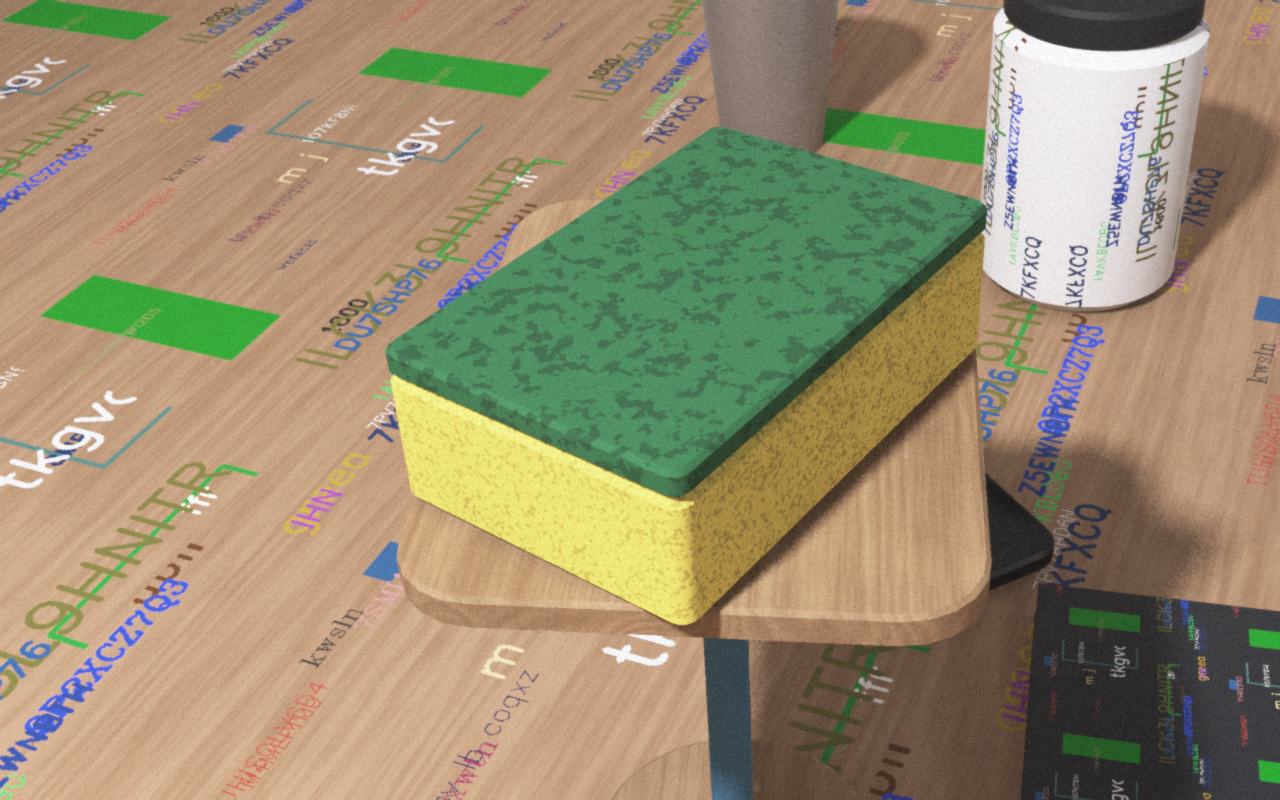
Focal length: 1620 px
[request] Find the depth of the sponge @ (690,364). In cm, please. Leave out the unit.
[reply] 29
[request] Find the depth of pixel (272,194). In cm, please. Leave out the unit.
[reply] 79
[request] Find the depth of pixel (1129,551). In cm, please. Leave out the unit.
[reply] 54
[request] Find the depth of pixel (694,60). In cm, please. Leave out the unit.
[reply] 88
